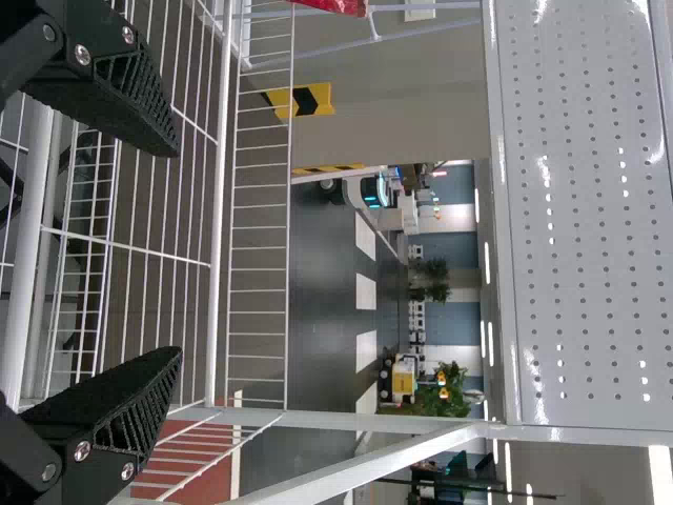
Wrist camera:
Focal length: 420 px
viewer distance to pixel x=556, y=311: 432 millimeters
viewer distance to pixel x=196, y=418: 491 millimeters
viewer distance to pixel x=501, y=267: 451 millimeters
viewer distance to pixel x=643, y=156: 440 millimeters
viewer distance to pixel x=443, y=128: 1864 millimeters
